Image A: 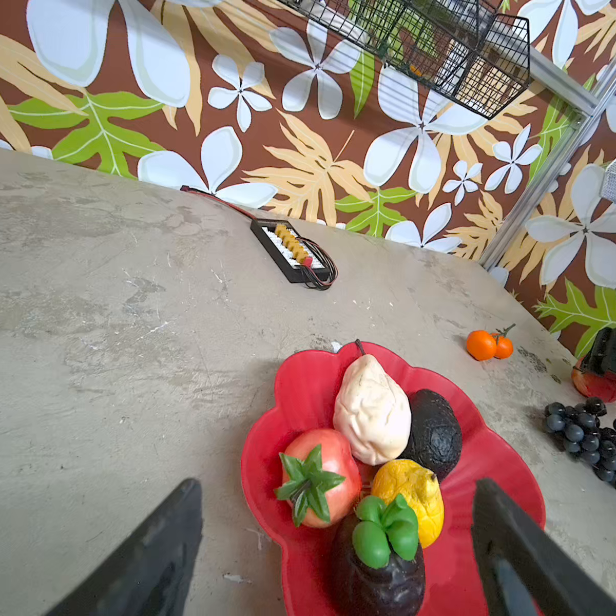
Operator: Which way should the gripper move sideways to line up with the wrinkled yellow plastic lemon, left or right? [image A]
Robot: Right
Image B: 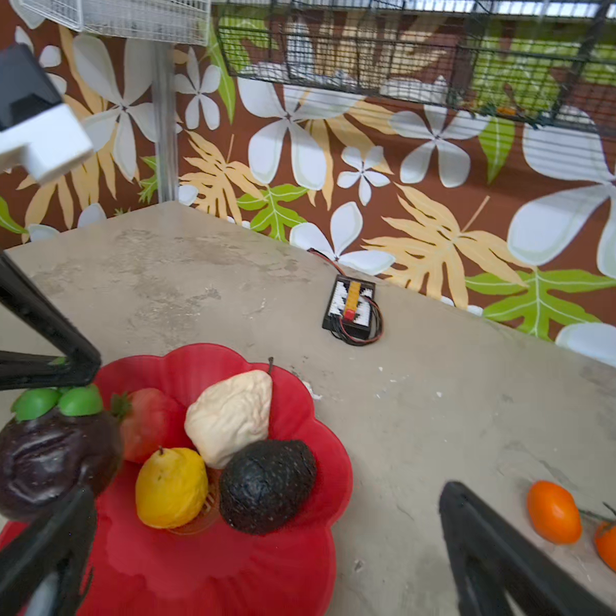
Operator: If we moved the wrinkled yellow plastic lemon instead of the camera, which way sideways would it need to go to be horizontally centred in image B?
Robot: Right
